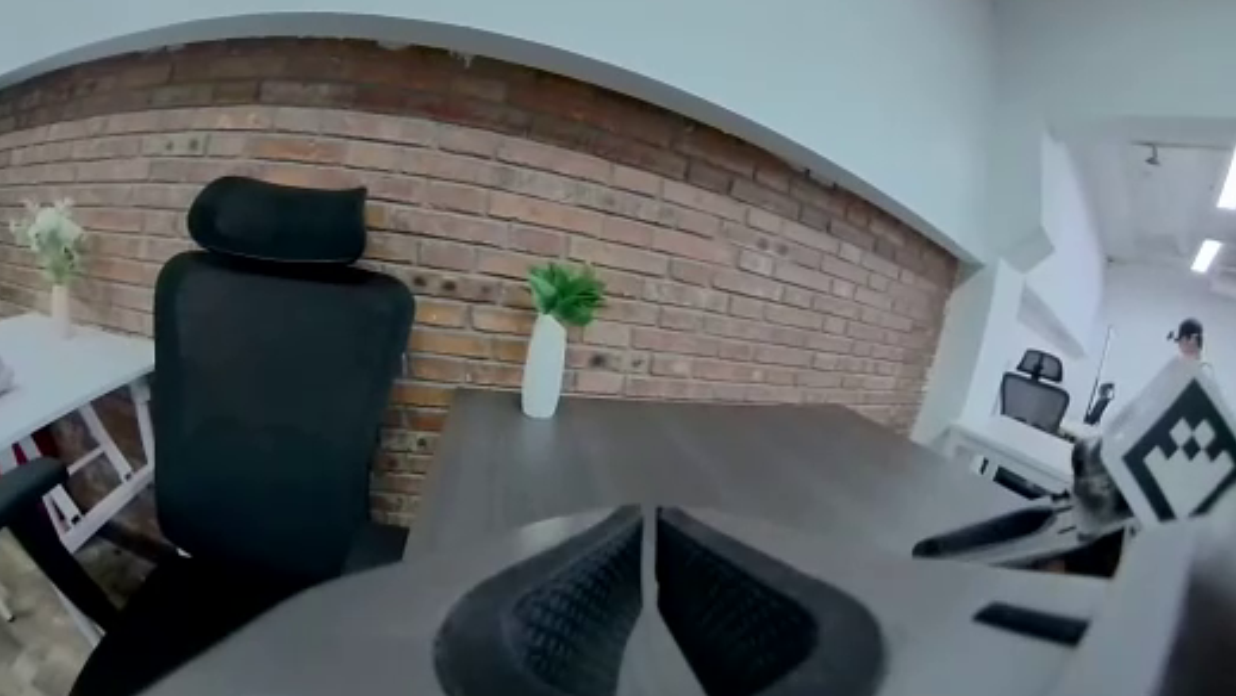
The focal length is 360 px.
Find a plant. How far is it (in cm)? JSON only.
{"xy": [567, 294], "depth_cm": 63.1}
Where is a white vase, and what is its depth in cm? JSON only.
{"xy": [546, 342], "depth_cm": 64.6}
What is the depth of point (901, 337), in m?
1.228
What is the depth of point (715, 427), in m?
0.792
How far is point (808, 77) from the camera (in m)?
0.715
